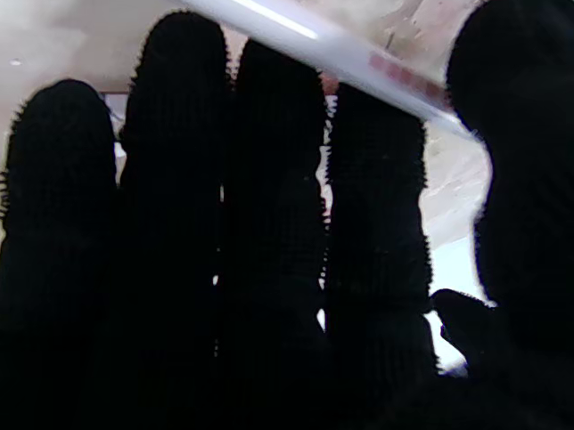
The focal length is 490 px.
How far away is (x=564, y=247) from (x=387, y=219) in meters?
0.05

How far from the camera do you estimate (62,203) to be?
8.4 centimetres

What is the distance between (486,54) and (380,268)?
0.154 ft

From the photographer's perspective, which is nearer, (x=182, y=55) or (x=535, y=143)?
(x=535, y=143)

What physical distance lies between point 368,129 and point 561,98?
41 millimetres

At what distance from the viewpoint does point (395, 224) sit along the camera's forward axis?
10.3 cm

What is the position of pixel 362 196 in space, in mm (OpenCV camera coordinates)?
(16, -4, 102)

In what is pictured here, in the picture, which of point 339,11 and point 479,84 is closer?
point 479,84

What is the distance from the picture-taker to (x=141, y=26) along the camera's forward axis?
4.96 inches

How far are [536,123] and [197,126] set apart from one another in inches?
2.15

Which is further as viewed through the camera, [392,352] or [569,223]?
[392,352]

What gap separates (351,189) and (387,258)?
16mm

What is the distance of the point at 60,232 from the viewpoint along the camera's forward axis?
0.278ft

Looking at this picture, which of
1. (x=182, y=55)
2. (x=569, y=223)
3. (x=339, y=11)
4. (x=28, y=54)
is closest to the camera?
(x=569, y=223)

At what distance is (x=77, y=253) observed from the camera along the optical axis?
0.283ft

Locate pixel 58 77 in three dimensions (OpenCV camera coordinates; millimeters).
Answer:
(-62, -37, 128)

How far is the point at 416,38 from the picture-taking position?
0.19m

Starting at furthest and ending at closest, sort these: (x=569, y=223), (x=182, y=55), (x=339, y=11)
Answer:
(x=339, y=11)
(x=182, y=55)
(x=569, y=223)

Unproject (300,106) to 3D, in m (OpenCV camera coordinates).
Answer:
(0.003, -0.021, 0.093)

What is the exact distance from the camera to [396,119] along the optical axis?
100 mm

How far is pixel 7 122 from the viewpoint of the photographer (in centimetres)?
13.3

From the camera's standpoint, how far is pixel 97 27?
120 mm
